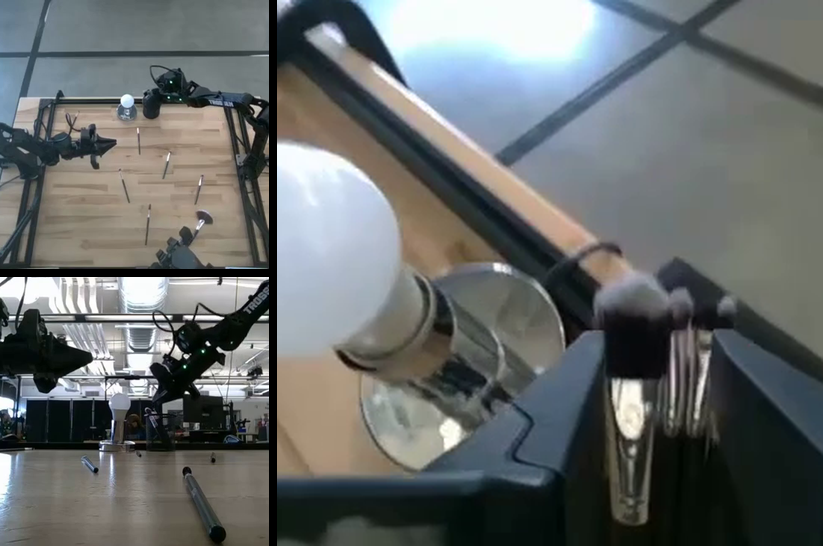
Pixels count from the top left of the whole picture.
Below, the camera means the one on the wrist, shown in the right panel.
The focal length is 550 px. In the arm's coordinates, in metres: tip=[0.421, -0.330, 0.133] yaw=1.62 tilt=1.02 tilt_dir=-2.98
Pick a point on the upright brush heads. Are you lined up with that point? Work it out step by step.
Upright brush heads: at (645, 310)
Spot straight below the gripper: (675, 386)
Error right in the picture ~ -0.005 m
Error up in the picture ~ 0.016 m
Picture right, in the arm's axes = (cos(yaw), sin(yaw)) = (cos(1.62), sin(1.62)) = (-0.049, 0.999)
Picture up, in the arm's axes = (-sin(yaw), cos(yaw)) = (-0.999, -0.049)
Move = error right * picture right + error up * picture up = -0.005 * (-0.049, 0.999) + 0.016 * (-0.999, -0.049) = (-0.016, -0.006) m
Target = tip + move = (0.421, -0.330) + (-0.016, -0.006) = (0.405, -0.336) m
Length of the move = sqrt((-0.016)**2 + (-0.006)**2) = 0.017 m
Lined up (within 0.02 m)? 0.017 < 0.02, so yes
